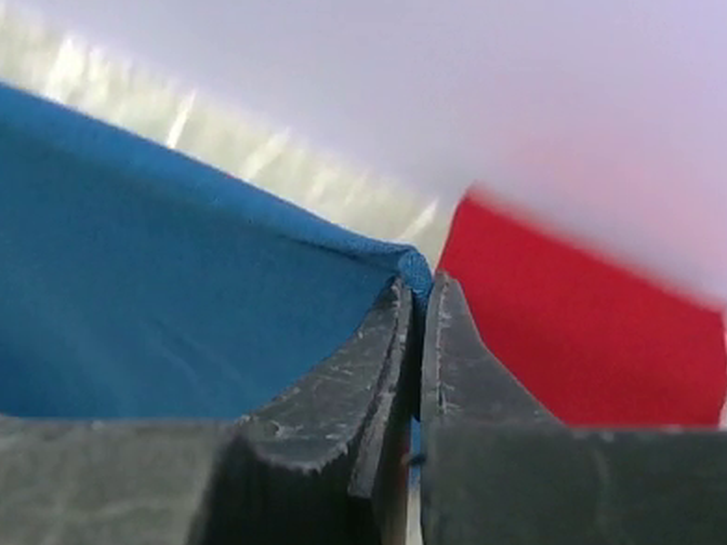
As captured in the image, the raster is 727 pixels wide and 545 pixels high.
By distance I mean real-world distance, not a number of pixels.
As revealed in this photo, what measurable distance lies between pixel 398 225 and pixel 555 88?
20.6cm

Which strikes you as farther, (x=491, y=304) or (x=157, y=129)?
(x=157, y=129)

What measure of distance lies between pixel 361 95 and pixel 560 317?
0.779 feet

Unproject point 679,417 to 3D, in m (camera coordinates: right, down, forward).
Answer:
(0.234, 0.108, 0.530)

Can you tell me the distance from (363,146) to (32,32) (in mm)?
314

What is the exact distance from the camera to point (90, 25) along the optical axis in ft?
2.20

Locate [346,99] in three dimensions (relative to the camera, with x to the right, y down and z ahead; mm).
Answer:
(-14, -144, 604)

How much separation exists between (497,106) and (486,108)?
1.0 cm

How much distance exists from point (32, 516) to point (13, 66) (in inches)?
27.95

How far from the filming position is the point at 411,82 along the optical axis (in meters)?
0.55

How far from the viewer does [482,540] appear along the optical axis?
0.103 feet

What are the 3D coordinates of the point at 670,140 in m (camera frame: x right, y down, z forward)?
(0.213, -0.091, 0.483)

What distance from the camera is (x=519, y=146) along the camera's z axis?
55.8 cm

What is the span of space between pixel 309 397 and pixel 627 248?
56.2cm

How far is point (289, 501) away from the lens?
4.7 centimetres

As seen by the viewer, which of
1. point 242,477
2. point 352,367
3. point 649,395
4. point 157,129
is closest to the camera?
point 242,477

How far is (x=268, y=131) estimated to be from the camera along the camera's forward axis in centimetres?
66.6

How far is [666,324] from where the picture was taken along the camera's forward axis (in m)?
0.56

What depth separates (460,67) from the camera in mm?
516

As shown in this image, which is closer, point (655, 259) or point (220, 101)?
point (655, 259)

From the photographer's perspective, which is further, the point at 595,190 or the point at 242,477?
the point at 595,190

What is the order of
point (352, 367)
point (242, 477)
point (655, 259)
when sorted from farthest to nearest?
point (655, 259)
point (352, 367)
point (242, 477)

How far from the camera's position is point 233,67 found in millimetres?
634
